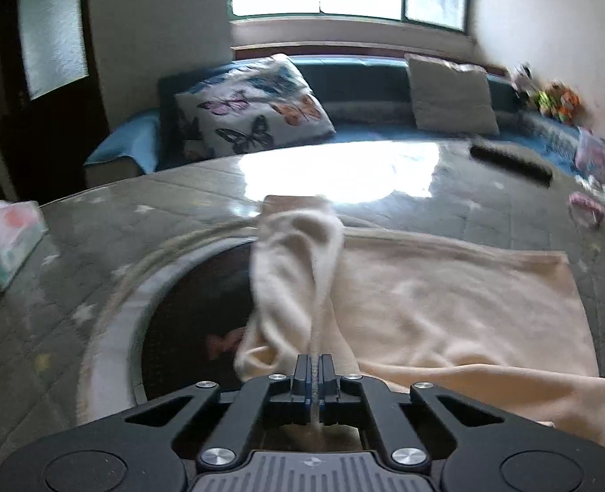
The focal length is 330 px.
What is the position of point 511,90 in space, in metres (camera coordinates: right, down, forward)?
(1.426, -1.139, 1.773)

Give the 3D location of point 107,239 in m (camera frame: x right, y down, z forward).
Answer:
(-0.226, -0.013, 0.334)

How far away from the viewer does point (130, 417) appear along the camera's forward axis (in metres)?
0.07

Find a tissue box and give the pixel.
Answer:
(8, 242)

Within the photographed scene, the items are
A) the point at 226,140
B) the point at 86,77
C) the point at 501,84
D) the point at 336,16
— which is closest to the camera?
the point at 226,140

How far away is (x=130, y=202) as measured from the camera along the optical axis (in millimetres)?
402

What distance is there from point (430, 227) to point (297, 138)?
119.5 cm

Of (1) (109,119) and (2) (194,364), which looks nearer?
(2) (194,364)

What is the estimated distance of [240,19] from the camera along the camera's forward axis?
1999mm

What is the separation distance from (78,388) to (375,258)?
0.27 metres

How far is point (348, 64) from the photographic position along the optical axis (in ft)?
5.30

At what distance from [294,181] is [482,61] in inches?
113.36

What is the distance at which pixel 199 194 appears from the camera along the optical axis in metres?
0.40

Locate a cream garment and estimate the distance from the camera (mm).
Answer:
(457,300), 240 mm

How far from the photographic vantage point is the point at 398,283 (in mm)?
260

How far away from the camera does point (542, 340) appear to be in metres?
0.20

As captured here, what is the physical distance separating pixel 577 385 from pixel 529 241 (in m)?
0.23

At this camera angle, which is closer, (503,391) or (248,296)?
(503,391)

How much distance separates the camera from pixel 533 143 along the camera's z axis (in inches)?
64.80
